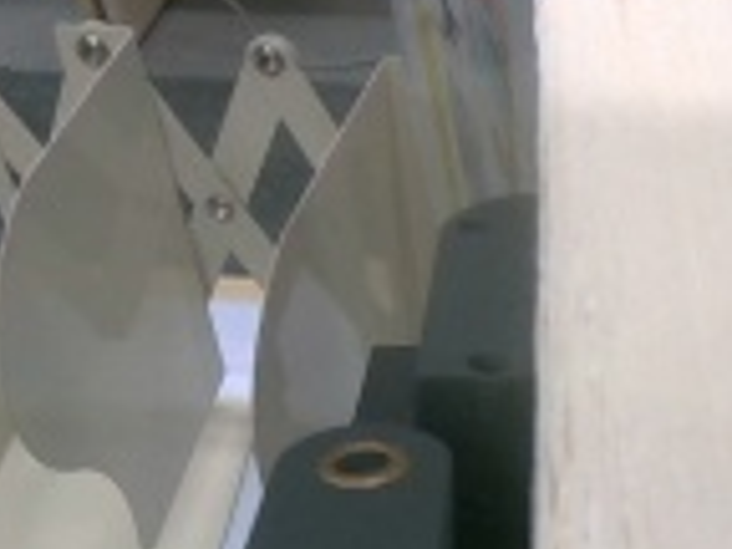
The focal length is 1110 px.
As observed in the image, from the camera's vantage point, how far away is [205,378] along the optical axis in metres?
0.38

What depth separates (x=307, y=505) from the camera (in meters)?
0.07

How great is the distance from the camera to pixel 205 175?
1.094ft

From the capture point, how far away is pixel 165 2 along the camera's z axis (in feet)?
6.25

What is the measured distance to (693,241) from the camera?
80 millimetres

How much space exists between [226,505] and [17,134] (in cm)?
13.4

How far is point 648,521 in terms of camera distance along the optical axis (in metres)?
0.07

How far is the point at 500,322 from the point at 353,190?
19.0cm

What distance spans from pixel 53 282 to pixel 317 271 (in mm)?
63

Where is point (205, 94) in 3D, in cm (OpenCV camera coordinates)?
(-23.5, -27.6, 172.1)

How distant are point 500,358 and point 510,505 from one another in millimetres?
11

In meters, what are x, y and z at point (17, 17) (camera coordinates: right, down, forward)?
(-0.577, -0.437, 1.947)

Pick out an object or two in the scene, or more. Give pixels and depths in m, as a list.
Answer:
- rack divider [99, 287]: 0.300 m
- page block [709, 439]: 0.068 m

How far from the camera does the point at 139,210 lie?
0.32 meters

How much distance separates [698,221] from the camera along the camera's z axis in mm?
81
